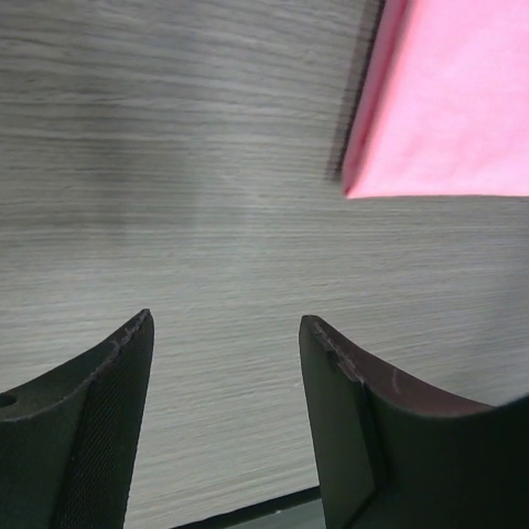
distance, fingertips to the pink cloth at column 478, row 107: 6.2 in
